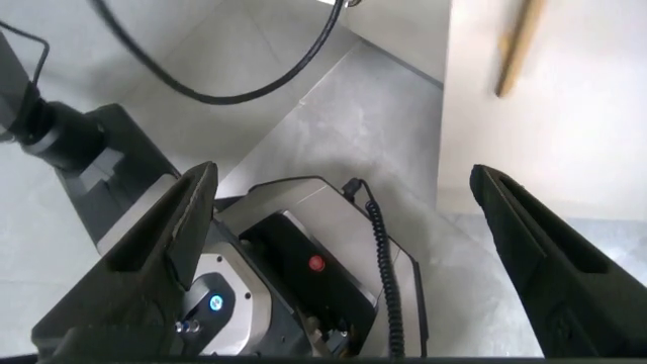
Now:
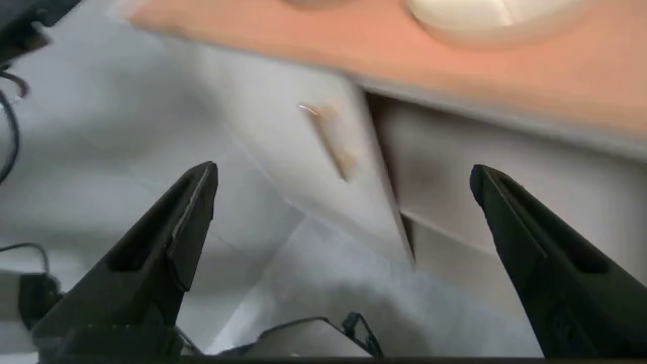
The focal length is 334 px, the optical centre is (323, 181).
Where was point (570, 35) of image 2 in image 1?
out of view
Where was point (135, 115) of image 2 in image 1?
out of view
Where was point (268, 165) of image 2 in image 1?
out of view
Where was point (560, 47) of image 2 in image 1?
out of view
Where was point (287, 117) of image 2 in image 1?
out of view
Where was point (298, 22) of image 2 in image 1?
out of view
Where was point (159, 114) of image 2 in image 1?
out of view
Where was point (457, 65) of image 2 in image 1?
out of view
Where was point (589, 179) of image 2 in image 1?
out of view
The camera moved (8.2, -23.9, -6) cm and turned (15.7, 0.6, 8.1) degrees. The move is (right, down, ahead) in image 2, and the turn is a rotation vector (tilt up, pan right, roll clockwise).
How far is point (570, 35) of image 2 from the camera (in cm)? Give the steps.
In image 1: out of view, so can't triangulate
Depth by eye ≈ 25.0 cm
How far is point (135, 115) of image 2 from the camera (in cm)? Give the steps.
In image 1: out of view, so can't triangulate
Depth by eye ≈ 59.9 cm
